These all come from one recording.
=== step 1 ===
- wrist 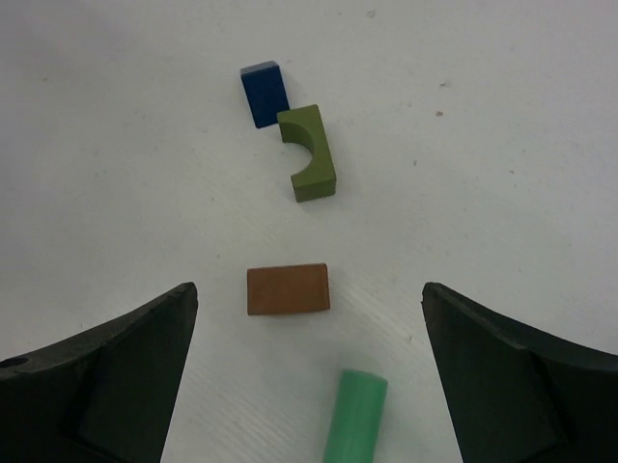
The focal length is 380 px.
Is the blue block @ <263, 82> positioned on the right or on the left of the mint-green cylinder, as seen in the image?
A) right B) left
B
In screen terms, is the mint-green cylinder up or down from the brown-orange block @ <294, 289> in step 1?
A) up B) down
B
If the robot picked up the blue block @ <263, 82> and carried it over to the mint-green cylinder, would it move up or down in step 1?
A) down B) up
A
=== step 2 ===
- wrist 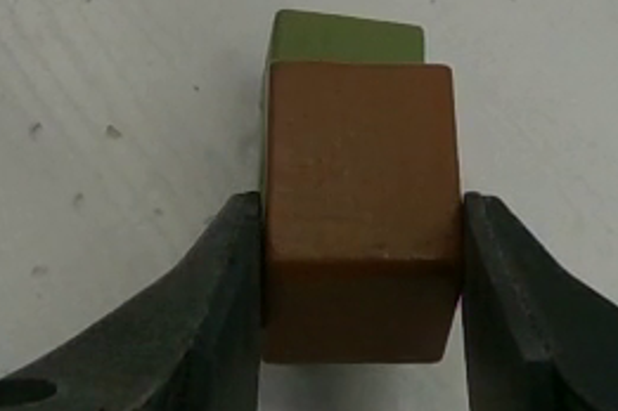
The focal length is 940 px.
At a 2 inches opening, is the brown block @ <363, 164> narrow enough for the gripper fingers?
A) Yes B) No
A
